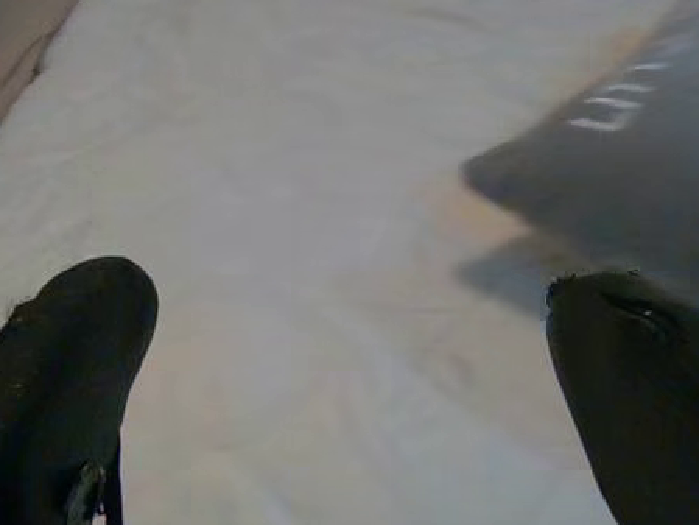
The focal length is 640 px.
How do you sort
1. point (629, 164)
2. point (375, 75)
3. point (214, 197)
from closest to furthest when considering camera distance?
point (629, 164), point (214, 197), point (375, 75)

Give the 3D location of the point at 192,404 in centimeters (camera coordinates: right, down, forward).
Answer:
(-8.3, 7.5, 33.7)

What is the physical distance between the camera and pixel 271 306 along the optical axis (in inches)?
15.13

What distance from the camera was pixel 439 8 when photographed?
0.689 metres

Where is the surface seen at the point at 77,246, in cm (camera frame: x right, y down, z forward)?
(-19.0, -1.1, 43.6)

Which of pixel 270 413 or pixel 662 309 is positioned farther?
pixel 270 413

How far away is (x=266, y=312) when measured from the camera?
15.01 inches

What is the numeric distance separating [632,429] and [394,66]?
21.93 inches

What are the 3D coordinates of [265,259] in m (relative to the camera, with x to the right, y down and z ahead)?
(-0.055, -0.002, 0.414)

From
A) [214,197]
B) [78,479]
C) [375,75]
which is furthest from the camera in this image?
[375,75]

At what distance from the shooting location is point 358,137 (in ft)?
1.690

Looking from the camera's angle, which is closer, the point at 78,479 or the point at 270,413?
the point at 78,479

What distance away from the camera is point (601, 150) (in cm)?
28.8

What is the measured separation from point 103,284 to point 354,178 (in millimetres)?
394

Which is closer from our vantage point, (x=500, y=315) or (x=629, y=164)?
(x=629, y=164)

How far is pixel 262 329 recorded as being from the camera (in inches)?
14.61

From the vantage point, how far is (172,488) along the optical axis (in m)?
0.308

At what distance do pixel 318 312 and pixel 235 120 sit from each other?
9.41 inches

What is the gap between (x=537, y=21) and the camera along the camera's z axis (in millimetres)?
645

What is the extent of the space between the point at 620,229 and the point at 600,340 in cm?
21.5

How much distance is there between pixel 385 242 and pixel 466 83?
220mm

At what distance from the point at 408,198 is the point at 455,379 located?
155mm

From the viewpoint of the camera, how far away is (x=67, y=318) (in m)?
0.076
